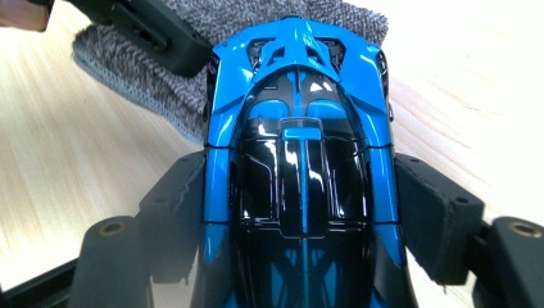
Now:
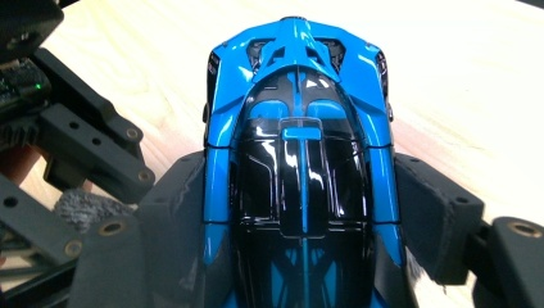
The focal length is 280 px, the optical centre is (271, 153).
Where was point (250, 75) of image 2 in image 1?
moved
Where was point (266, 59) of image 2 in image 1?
moved
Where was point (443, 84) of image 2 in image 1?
[444, 49]
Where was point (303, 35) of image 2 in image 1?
moved
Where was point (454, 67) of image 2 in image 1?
[457, 33]
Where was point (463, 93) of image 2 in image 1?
[464, 58]
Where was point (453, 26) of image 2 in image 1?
out of view
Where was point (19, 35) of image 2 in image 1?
out of view
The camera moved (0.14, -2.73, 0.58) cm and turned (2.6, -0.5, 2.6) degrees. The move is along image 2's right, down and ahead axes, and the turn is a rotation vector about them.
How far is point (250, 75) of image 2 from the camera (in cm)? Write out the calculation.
Same point in image 1: it moved, so can't triangulate
Estimated depth ≈ 9.1 cm
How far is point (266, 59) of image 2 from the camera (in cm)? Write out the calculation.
Same point in image 1: it moved, so can't triangulate
Estimated depth ≈ 9.3 cm
